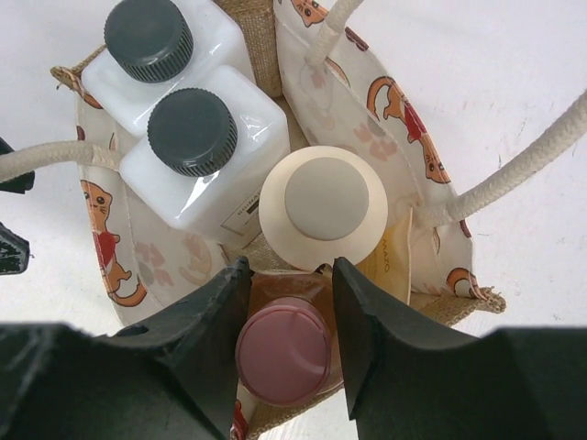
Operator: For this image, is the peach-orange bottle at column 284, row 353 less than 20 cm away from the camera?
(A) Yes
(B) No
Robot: (A) Yes
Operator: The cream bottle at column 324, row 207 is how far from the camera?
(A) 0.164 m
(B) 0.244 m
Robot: (A) 0.164 m
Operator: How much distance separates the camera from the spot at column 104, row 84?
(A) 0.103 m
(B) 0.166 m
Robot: (B) 0.166 m
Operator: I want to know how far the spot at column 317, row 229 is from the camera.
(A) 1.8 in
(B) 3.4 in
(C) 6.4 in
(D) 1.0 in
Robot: (C) 6.4 in
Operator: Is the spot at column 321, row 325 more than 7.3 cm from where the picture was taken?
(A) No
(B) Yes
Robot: (B) Yes
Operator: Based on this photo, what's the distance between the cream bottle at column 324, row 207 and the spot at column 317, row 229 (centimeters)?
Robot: 1.1 cm
